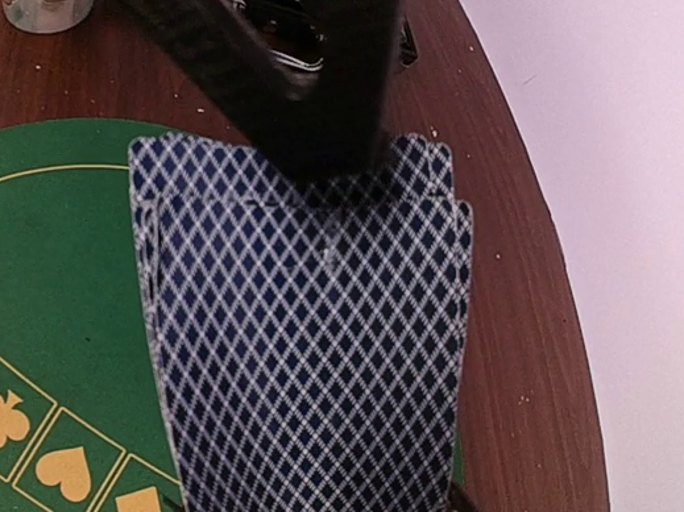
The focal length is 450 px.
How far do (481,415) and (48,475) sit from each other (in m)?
0.324

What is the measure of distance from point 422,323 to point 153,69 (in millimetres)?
302

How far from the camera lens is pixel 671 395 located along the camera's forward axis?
15.31 inches

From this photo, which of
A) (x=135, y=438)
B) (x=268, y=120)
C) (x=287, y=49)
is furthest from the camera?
(x=287, y=49)

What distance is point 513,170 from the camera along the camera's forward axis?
0.496 metres

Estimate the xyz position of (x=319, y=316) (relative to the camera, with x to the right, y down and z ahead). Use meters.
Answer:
(-0.004, 0.010, 0.072)

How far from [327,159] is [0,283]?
22.9 cm

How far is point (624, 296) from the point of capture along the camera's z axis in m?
0.444

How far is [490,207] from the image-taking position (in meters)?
0.448

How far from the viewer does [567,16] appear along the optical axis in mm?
472

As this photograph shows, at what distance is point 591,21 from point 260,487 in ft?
1.963

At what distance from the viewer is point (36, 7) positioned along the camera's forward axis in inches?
8.67

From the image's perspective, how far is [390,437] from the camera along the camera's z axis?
0.249ft

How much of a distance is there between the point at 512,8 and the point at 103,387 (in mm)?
652

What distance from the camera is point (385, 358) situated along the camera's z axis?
7.5 cm

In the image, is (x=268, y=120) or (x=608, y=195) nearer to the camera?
(x=268, y=120)

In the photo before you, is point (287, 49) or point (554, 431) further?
point (554, 431)

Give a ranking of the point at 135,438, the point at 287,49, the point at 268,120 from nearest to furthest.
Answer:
the point at 268,120 → the point at 135,438 → the point at 287,49

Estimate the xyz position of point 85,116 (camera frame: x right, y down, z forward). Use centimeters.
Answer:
(-16.9, -9.3, 25.2)

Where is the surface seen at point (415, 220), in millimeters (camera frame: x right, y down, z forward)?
(13, -6, 75)

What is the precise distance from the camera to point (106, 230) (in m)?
0.239

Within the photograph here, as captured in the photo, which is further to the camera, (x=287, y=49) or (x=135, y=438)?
(x=287, y=49)
